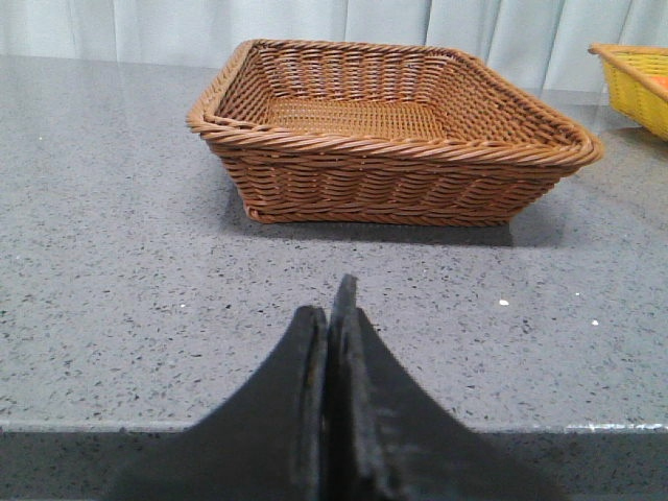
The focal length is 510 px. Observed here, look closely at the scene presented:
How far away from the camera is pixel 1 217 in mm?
305

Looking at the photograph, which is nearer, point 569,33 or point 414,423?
point 414,423

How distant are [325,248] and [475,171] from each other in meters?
0.095

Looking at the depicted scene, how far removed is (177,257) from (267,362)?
0.667 ft

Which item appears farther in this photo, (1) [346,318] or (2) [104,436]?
(2) [104,436]

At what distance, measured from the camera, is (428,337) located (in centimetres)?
23.4

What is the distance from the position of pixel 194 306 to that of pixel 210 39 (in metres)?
0.573

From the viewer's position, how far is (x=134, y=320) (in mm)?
230

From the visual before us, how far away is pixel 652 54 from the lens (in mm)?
630

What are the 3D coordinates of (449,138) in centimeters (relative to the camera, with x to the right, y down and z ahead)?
(10.7, -8.3, 48.0)

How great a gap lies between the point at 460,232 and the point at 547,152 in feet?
0.246

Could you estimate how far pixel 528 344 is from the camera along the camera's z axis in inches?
9.22

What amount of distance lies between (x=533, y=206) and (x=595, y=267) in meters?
0.084

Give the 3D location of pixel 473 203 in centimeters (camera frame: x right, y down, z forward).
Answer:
(8.4, -1.5, 31.2)

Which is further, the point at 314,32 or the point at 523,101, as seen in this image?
the point at 314,32

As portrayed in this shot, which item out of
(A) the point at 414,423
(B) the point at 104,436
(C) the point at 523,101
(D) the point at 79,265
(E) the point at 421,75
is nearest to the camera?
(A) the point at 414,423

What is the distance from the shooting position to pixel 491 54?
751 mm

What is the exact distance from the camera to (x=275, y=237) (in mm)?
307

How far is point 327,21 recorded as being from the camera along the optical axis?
2.348 feet

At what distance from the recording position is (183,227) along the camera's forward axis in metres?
0.311

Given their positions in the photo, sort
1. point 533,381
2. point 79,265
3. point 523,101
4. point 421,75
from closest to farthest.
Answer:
point 533,381 → point 79,265 → point 523,101 → point 421,75

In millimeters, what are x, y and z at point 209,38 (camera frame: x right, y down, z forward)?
(-175, -264, 718)

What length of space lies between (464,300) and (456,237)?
0.069 meters
